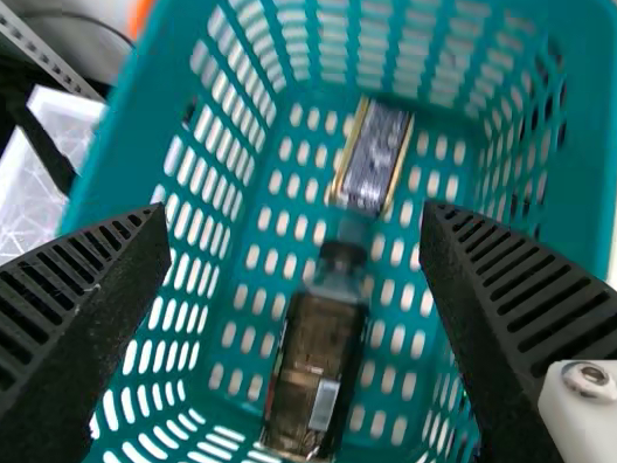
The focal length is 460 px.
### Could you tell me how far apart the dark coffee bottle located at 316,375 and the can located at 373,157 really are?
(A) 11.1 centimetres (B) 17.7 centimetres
(B)

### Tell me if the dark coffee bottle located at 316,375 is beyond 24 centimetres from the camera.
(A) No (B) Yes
(B)

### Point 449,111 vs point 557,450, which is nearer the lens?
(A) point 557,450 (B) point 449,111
(A)

